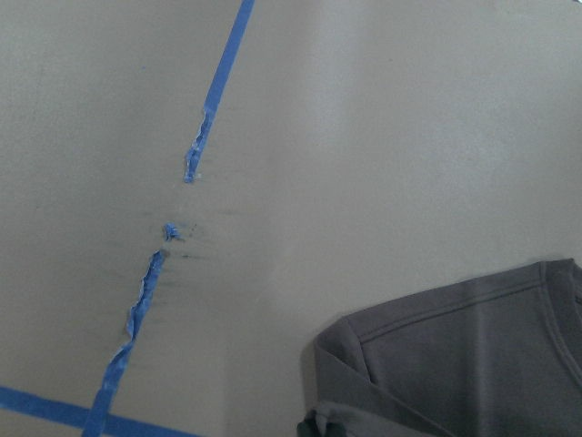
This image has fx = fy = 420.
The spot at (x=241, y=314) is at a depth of 250mm.
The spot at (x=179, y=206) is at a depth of 271mm.
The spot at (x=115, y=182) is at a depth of 273mm.
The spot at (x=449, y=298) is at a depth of 264mm.
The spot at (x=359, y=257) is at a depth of 269mm.
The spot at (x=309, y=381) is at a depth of 239mm.
